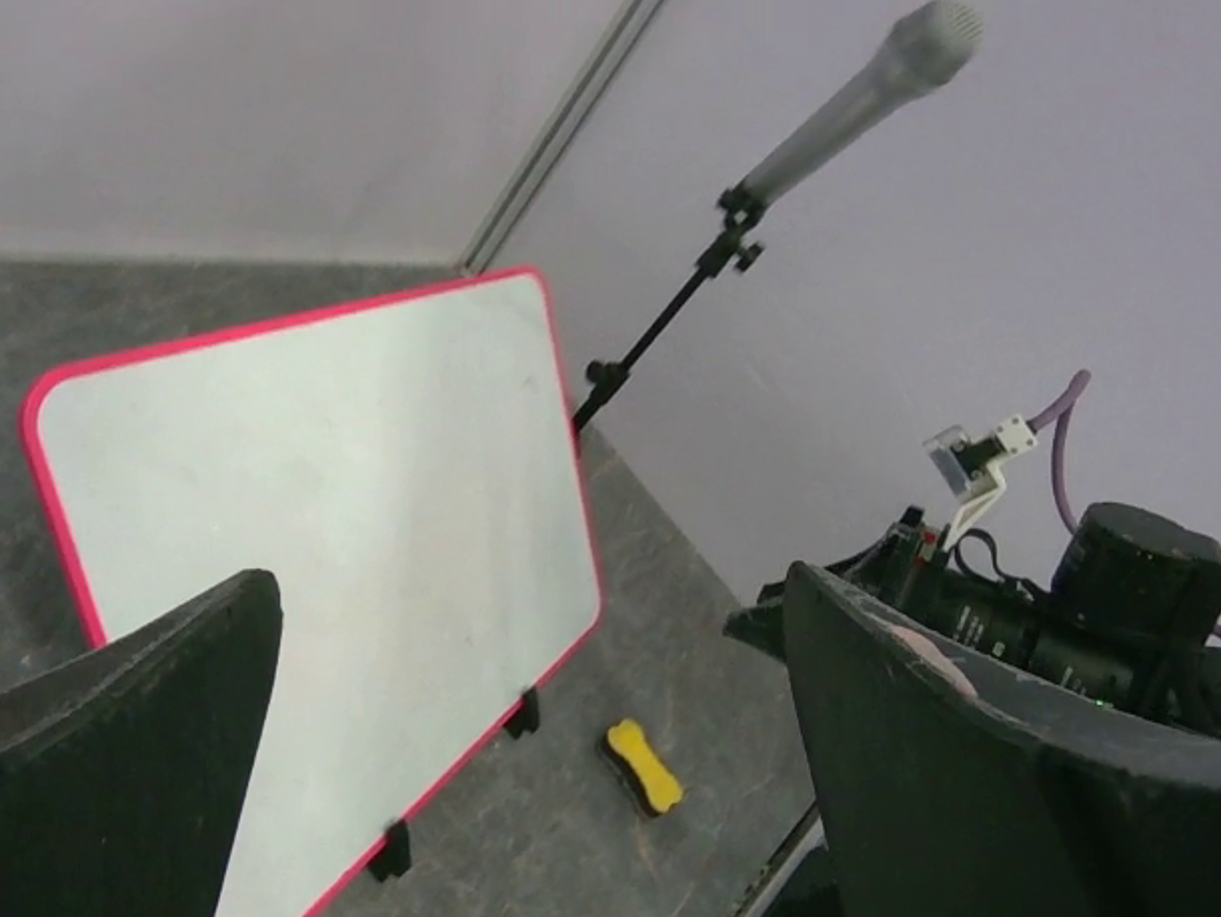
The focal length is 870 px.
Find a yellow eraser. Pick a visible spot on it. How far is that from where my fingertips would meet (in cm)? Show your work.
Where the fingertips would meet: pixel (526, 582), depth ≈ 14.9 cm
Yellow eraser: pixel (651, 781), depth ≈ 65.1 cm
Ahead = object depth - fingertip depth = 65.1 - 14.9 = 50.2 cm
Right of the fingertips ≈ 8.7 cm
Down from the fingertips ≈ 21.4 cm
Total distance = √(ahead² + right² + down²) = √(50.2² + 8.7² + 21.4²) = 55.3 cm
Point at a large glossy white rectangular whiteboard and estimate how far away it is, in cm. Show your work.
Location: (333, 445)
Opposite edges: (275, 321), (386, 824)
Apparent size = √((386 - 275)² + (824 - 321)²) = 515 px
Physical size ≈ 28.7 cm
Distance = focal length · physical size / apparent size = 870 · 28.7 / 515 = 48.5 cm
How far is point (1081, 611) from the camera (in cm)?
44.2
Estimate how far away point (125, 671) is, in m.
0.096
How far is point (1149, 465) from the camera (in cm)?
71.2
